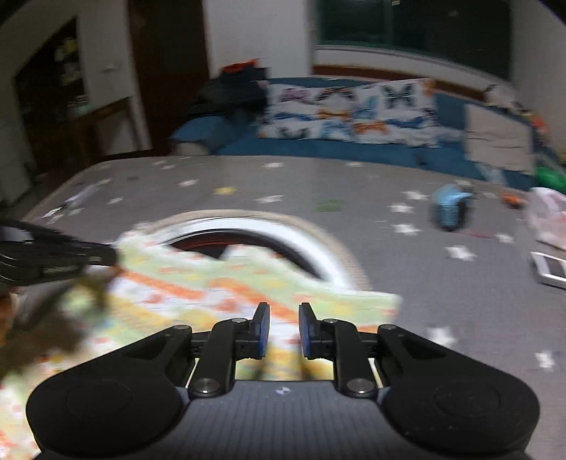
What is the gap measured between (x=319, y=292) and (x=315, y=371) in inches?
2.86

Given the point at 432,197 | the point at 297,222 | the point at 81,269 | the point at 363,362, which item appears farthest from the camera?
the point at 432,197

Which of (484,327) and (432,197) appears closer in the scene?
(484,327)

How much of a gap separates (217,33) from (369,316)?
2.230 metres

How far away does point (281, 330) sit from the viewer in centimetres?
19.5

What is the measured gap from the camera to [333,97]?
58.52 inches

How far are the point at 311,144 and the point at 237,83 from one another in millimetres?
659

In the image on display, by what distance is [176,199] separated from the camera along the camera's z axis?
0.364 metres

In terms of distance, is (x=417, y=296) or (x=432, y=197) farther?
(x=432, y=197)

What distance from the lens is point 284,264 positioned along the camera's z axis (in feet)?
0.809

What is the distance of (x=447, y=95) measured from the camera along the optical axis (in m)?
1.317

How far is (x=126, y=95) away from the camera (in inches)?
77.65

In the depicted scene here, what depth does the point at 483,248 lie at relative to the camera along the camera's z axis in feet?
0.804

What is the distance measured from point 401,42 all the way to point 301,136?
161.6 centimetres

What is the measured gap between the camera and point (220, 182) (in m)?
0.395

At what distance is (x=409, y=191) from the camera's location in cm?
34.7

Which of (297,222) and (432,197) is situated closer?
(297,222)

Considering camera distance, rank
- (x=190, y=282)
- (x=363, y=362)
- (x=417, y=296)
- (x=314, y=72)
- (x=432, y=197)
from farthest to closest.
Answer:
(x=314, y=72)
(x=432, y=197)
(x=190, y=282)
(x=417, y=296)
(x=363, y=362)

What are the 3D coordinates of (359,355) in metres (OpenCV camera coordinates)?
(0.023, 0.033, 0.071)

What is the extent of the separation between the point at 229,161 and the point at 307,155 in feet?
3.019

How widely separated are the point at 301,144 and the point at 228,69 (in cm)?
79.8

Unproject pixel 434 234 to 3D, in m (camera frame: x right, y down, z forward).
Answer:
(0.177, -0.013, 0.271)

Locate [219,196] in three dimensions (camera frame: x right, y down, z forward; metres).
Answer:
(-0.090, -0.070, 0.361)
